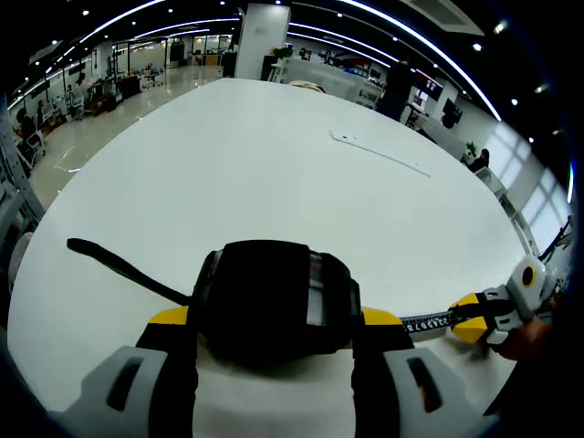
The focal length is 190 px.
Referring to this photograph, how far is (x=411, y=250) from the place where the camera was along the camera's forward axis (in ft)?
0.668

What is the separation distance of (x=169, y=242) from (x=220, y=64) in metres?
6.032

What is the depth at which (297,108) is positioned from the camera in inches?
18.48

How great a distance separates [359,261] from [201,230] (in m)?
0.155

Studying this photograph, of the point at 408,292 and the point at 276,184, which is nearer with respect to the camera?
the point at 408,292

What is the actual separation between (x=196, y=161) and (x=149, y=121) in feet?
0.776

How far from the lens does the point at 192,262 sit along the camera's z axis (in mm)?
144

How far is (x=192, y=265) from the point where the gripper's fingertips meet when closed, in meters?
0.086

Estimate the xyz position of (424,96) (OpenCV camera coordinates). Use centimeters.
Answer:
(262.8, -237.1, 226.9)

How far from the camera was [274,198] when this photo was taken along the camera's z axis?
8.27 inches

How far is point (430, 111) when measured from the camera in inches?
95.53

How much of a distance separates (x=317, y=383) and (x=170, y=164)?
0.938ft

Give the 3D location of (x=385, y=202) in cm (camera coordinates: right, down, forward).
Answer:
(15.0, -3.1, 25.6)

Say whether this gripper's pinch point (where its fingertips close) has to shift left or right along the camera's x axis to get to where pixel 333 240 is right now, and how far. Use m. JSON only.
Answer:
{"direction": "right", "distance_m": 0.046}

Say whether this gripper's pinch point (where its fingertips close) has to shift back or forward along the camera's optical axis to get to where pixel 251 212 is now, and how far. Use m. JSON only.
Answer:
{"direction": "forward", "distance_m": 0.076}

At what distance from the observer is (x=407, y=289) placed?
165 millimetres

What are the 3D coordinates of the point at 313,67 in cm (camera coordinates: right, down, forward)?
(17.1, -92.4, 85.4)

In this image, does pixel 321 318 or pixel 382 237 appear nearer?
pixel 321 318

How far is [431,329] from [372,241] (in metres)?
0.122

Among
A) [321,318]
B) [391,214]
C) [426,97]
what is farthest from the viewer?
[426,97]

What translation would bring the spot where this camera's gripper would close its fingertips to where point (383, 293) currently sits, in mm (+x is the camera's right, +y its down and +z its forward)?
(92, 10, 43)

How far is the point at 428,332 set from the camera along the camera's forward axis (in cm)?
13.2

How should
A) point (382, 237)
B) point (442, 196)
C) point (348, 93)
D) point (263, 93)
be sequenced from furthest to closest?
point (348, 93) > point (263, 93) > point (442, 196) > point (382, 237)

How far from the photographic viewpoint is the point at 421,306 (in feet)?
0.504

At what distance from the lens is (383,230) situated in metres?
0.215

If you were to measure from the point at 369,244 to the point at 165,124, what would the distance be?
0.409 meters

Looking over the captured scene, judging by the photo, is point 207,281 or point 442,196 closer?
point 207,281
